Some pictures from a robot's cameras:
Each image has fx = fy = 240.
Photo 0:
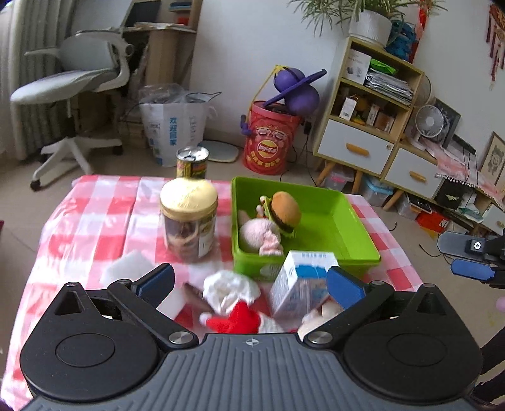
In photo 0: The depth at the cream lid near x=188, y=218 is 305 mm.
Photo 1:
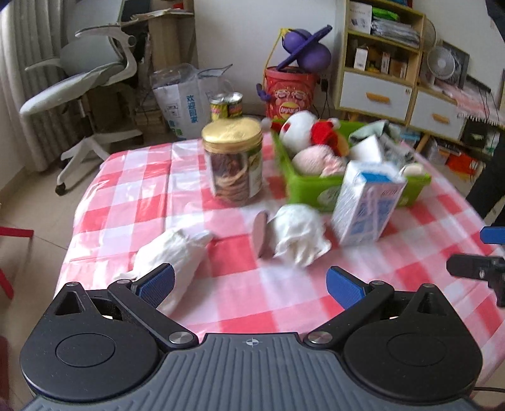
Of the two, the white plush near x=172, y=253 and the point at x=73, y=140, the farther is the point at x=73, y=140.
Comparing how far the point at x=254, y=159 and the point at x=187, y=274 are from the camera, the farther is the point at x=254, y=159.
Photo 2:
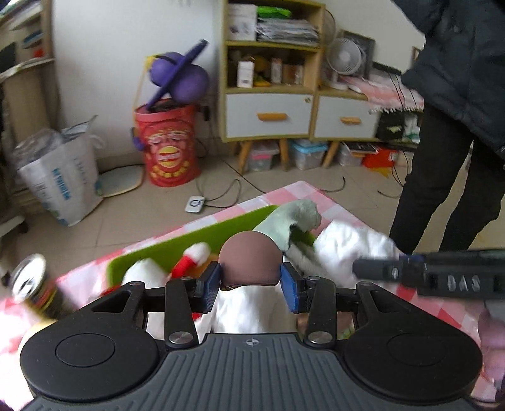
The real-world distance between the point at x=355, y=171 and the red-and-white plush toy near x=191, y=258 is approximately 1172 mm.
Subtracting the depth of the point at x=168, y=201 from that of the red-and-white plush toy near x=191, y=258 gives -715 mm.
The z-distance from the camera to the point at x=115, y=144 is 1027 mm.
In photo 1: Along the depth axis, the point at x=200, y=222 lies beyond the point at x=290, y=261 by 71 mm.
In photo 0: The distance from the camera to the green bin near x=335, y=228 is 502 mm.
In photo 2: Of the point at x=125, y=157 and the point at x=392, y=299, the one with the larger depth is the point at x=125, y=157.
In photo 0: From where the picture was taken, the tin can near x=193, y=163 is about 358 mm away.
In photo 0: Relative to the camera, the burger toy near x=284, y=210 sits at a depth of 396 mm.
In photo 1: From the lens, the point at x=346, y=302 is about 110 mm away.
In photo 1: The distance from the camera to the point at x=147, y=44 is 869 mm.
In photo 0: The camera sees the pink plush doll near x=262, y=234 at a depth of 330 mm.
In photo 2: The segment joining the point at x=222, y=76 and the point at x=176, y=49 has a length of 336 mm.
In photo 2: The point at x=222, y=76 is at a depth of 745 mm.
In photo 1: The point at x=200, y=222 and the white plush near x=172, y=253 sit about 91 mm from each other.
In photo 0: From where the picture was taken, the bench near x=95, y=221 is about 376 mm away.
